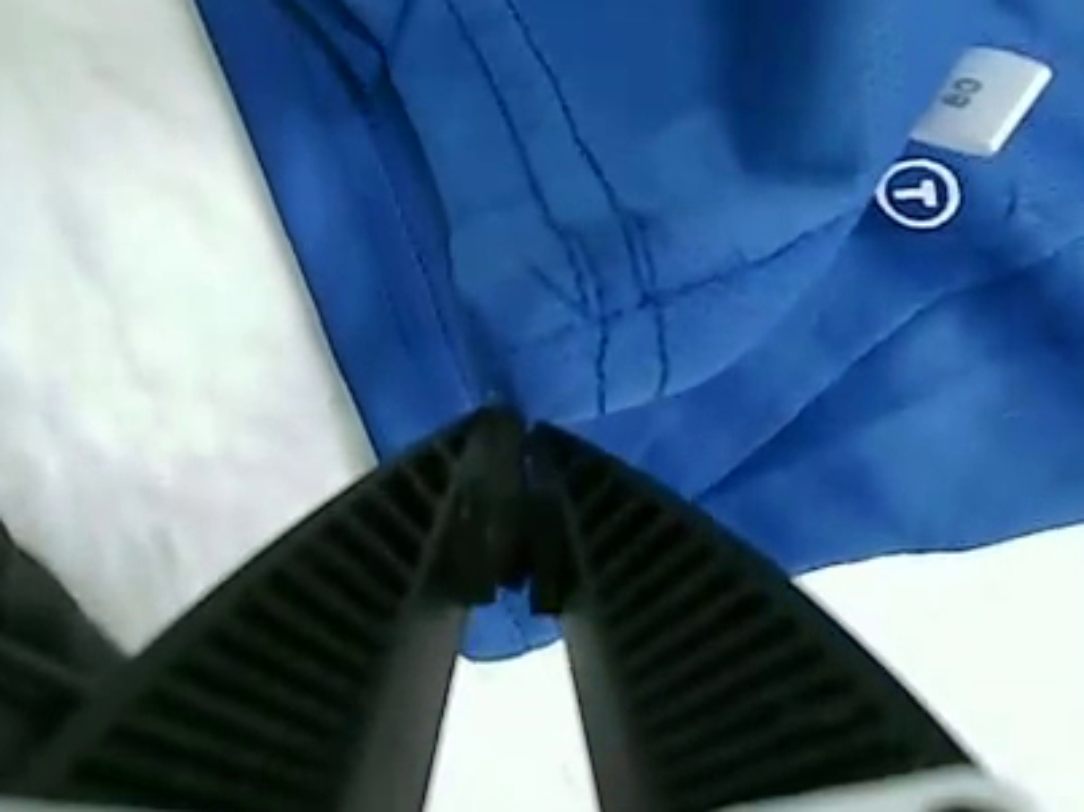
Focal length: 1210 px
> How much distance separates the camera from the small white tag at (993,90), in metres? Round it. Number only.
0.19
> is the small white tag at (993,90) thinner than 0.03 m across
Yes
